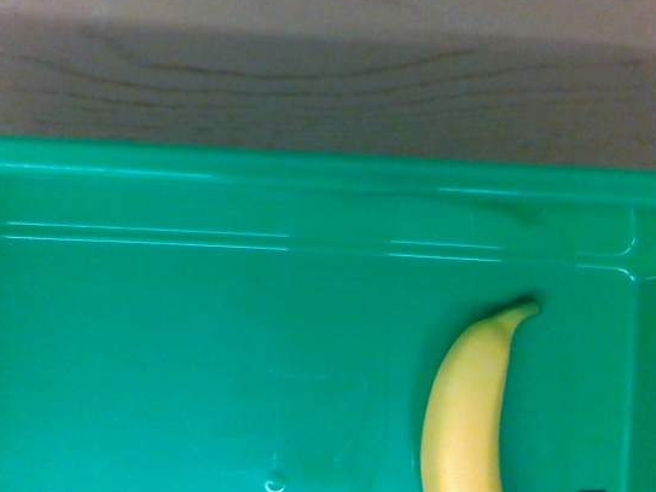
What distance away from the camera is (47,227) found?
359 mm

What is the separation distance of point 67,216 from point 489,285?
0.671ft

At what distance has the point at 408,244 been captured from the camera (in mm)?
363

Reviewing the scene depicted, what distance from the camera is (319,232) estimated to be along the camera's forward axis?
35.4cm

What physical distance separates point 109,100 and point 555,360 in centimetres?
25.4

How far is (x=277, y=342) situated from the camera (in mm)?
363

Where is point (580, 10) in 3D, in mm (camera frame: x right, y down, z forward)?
(124, -116, 367)

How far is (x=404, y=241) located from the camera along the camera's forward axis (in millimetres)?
363

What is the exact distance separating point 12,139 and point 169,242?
0.133 m

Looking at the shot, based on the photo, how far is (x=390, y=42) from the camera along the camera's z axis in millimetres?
366

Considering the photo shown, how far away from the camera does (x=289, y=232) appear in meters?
0.357

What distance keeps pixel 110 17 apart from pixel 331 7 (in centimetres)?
10.8

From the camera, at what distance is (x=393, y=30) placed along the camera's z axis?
14.39 inches

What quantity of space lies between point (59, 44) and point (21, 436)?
192mm

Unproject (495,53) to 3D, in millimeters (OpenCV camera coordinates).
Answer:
(83, -95, 366)

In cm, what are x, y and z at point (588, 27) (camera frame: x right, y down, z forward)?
(12.9, -10.8, 36.7)

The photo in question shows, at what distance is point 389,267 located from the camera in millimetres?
363

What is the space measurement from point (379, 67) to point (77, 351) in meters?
0.203
